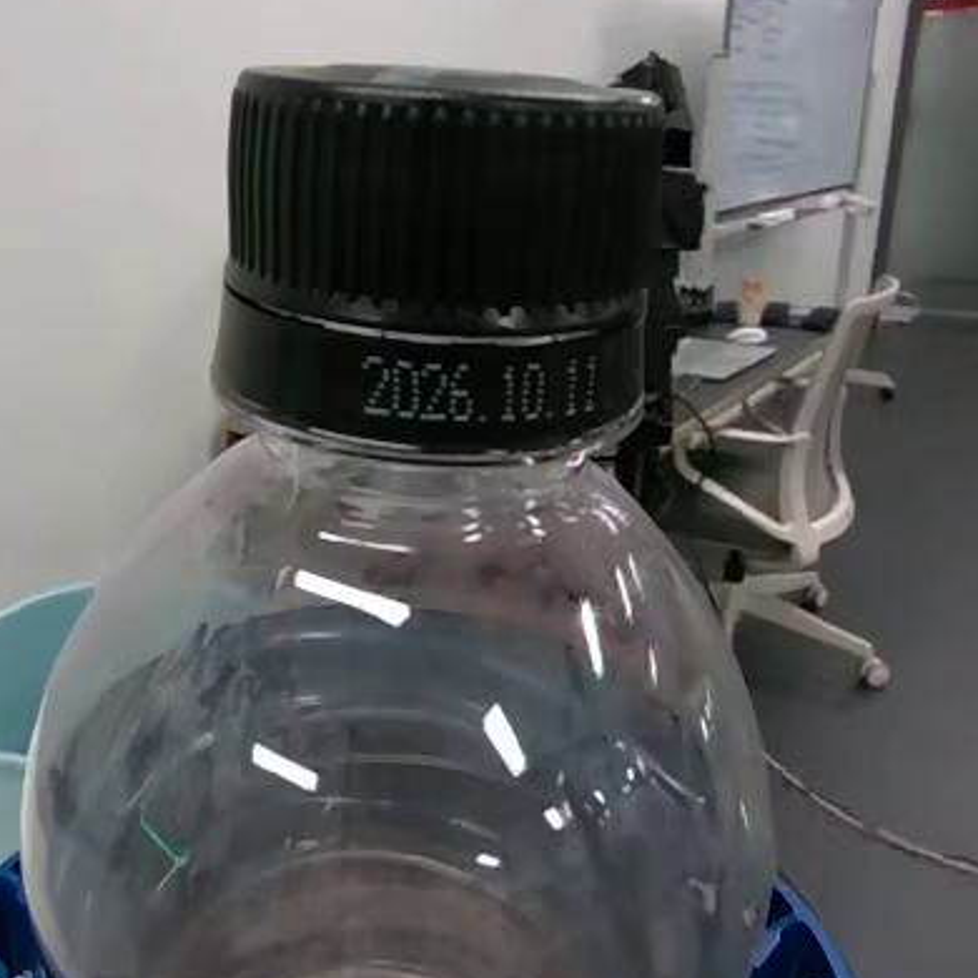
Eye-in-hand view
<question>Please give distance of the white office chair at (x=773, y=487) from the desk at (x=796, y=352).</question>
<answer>15.3 in</answer>
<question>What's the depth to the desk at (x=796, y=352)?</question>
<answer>95.1 in</answer>
